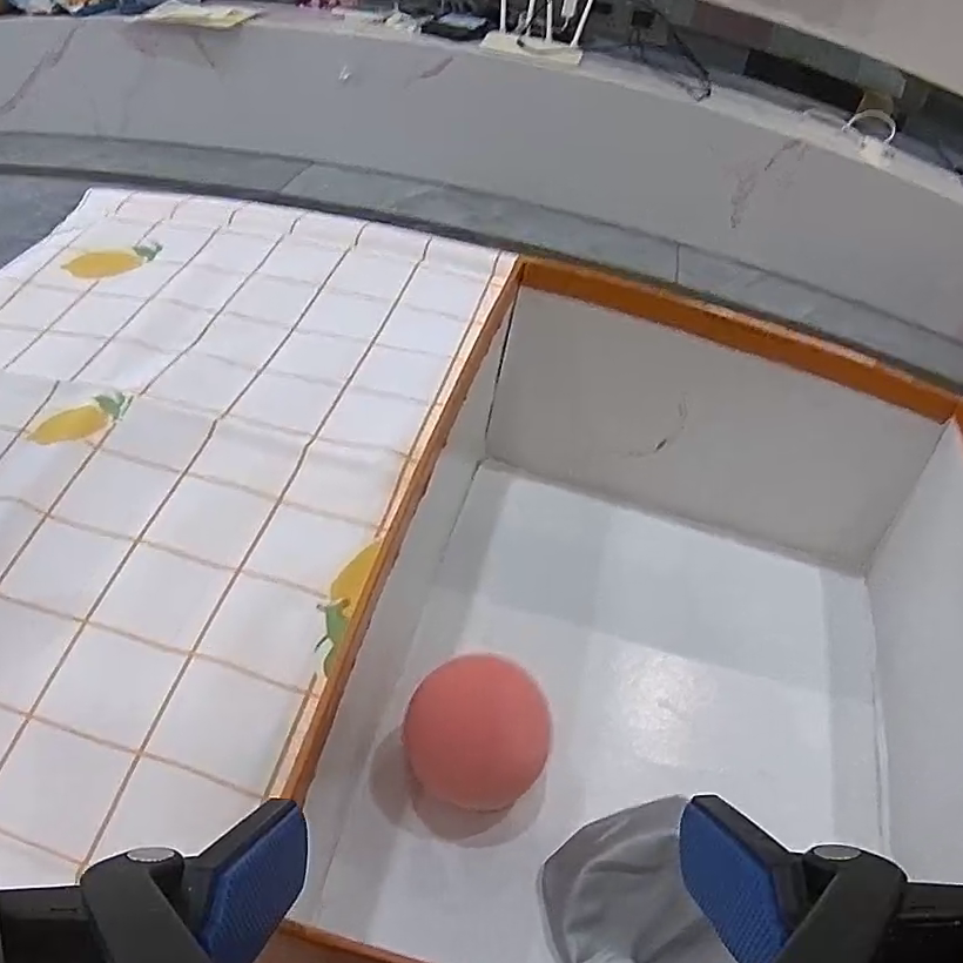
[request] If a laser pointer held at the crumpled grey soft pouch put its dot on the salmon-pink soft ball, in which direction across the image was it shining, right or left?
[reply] left
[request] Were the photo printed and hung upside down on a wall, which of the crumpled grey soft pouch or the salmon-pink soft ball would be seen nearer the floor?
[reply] the salmon-pink soft ball
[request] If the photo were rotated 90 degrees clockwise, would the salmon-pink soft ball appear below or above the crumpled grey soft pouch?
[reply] above
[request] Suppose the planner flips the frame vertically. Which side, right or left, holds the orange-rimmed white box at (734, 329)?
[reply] right
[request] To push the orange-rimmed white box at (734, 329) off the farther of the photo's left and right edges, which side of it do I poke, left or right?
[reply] right
